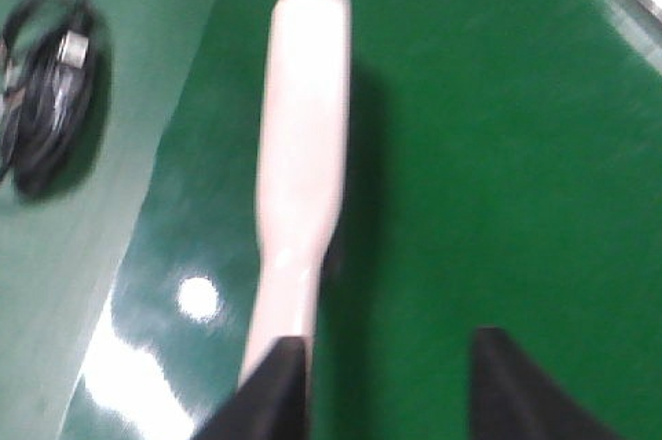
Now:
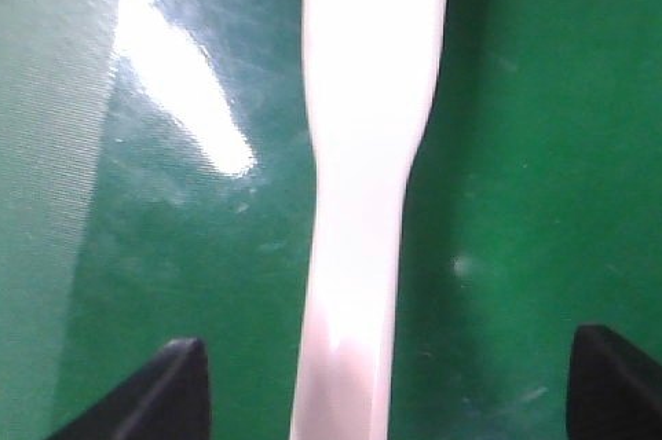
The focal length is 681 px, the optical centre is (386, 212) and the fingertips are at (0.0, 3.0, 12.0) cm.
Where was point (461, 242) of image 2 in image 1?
[374, 349]
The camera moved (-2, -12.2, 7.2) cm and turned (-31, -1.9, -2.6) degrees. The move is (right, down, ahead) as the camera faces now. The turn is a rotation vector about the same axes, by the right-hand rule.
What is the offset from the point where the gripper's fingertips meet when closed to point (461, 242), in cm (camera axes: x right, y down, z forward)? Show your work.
Match in image 1: (374, 349)
Lens distortion: small
Corrected for the turn = (374, 349) rotated by (31, 1.9, 2.6) degrees = (399, -31)
Disparity in y = -31 - 242 = -273 px
Pixels from centre = -31 - 212 = -243 px
Depth = (focal length × move down - pixels from centre × move ahead) / disparity = (681 × (-12.2) - (-243) × 7.2) / (-273) = (-8308.2 - (-1749.6)) / (-273) = -6558.6 / (-273) = 24.0 cm
Right of the camera = (x - centre x) × depth / focal length = (461 - 386) × 24.0 / 681 = 2.6 cm
Down from the camera = (y - centre y) × depth / focal length = (242 - 212) × 24.0 / 681 = 1.1 cm
Offset = (right, down, depth) - fingertips = (2.6, 1.1, 24.0) - (0.0, 3.0, 12.0) = (2.6, -1.9, 12.0) cm
Between the fingers? no
